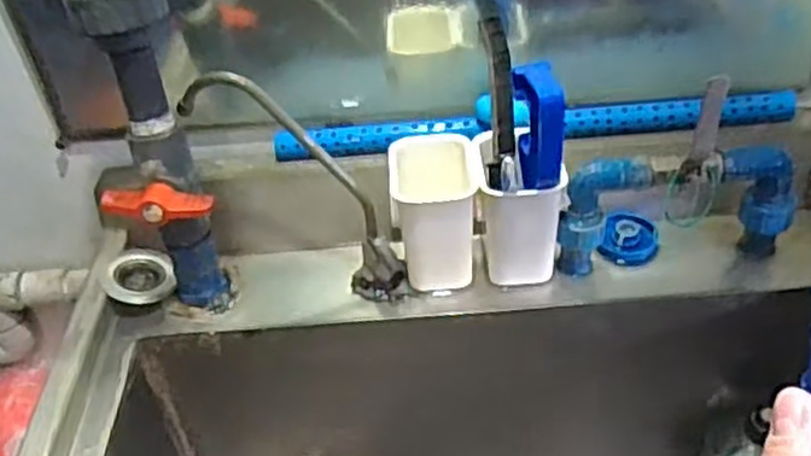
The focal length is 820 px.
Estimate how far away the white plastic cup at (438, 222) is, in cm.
71.2
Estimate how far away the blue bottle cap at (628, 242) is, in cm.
74.7
